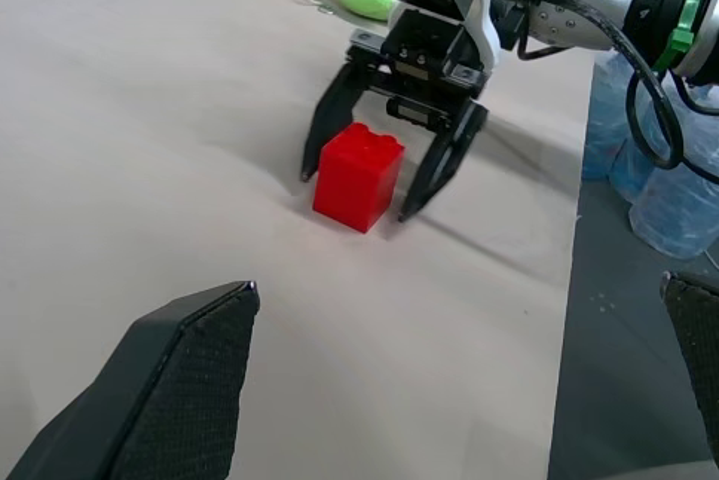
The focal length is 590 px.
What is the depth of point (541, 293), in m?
0.304
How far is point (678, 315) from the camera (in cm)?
9.8
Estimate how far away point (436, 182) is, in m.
0.301
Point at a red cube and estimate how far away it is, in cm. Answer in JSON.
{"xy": [358, 167], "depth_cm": 27.7}
